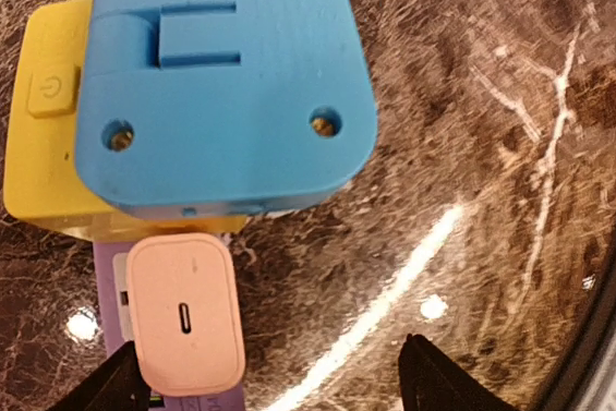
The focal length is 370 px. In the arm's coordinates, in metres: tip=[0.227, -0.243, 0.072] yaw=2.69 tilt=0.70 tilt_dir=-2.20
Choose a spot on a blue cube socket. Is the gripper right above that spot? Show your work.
Blue cube socket: pixel (227, 101)
Spot straight below the gripper: (253, 325)
Offset right in the picture ≈ -0.015 m
Offset up in the picture ≈ 0.055 m
Picture right, in the arm's axes = (cos(yaw), sin(yaw)) = (cos(2.69), sin(2.69)) = (-0.900, 0.436)
Picture up, in the arm's axes = (-sin(yaw), cos(yaw)) = (-0.436, -0.900)
Move = offset right × picture right + offset up × picture up = -0.015 × (-0.900, 0.436) + 0.055 × (-0.436, -0.900) = (-0.010, -0.056) m
New position = tip + move = (0.227, -0.243) + (-0.010, -0.056) = (0.217, -0.299) m
Distance to move = √((-0.010)² + (-0.056)²) = 0.057 m
Lined up (within 0.02 m)? 0.057 ≥ 0.02, so no
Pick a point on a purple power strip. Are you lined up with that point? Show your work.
Purple power strip: pixel (225, 407)
Spot straight below the gripper: (253, 325)
Offset right in the picture ≈ -0.014 m
Offset up in the picture ≈ -0.026 m
Picture right, in the arm's axes = (cos(yaw), sin(yaw)) = (cos(2.69), sin(2.69)) = (-0.900, 0.436)
Picture up, in the arm's axes = (-sin(yaw), cos(yaw)) = (-0.436, -0.900)
Move = offset right × picture right + offset up × picture up = -0.014 × (-0.900, 0.436) + (-0.026) × (-0.436, -0.900) = (0.024, 0.017) m
New position = tip + move = (0.227, -0.243) + (0.024, 0.017) = (0.251, -0.226) m
Distance to move = √(0.024² + 0.017²) = 0.029 m
Lined up (within 0.02 m)? 0.029 ≥ 0.02, so no
